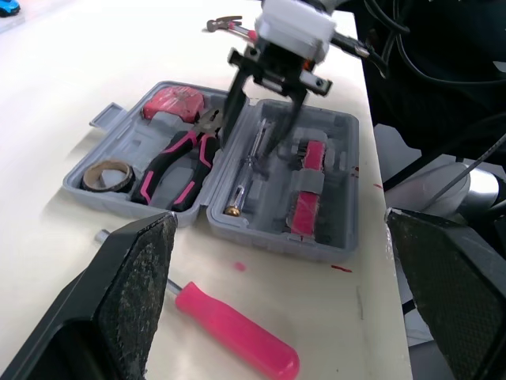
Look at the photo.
Q: Which half of the picture would contain the tape roll, left or right, after a flip that keeps the left and right edges where they are?
A: left
Q: Cropping away the half of the image without the tool case near (134, 140), which half would be kept, left or right?
A: left
